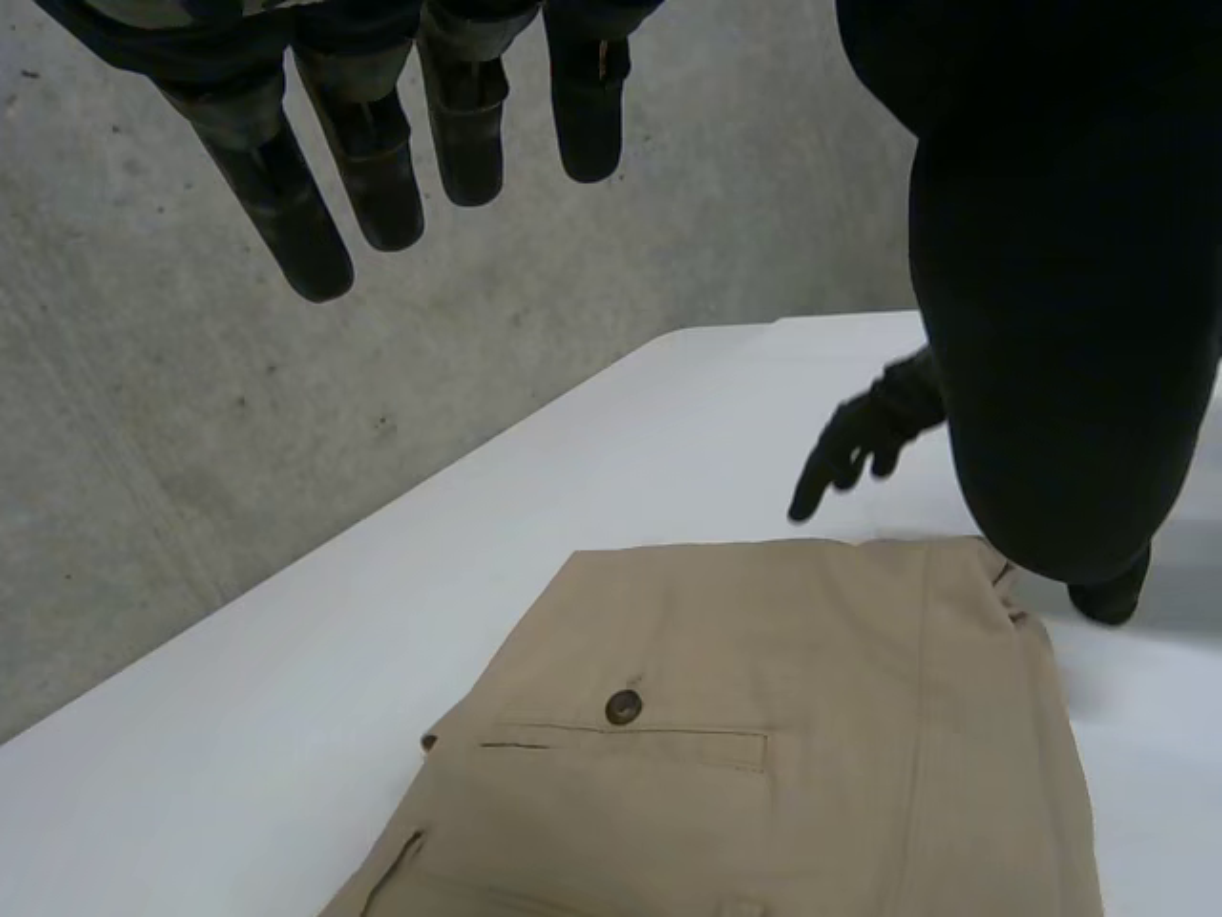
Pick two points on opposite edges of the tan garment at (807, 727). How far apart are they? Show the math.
Real size ~ 28.1 cm
Edges: (438, 727), (1068, 727)
Size in pixels = 1068 - 438 = 630 px
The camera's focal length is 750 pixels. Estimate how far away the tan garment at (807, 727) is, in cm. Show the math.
Distance = focal length * real size / size in pixels = 750 * 28.1 / 630 = 33.5 cm
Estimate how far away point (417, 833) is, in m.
0.32
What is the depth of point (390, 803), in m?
0.37
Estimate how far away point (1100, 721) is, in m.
0.29
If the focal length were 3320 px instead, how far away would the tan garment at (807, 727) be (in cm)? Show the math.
Distance = focal length * real size / size in pixels = 3320 * 28.1 / 630 = 148.1 cm
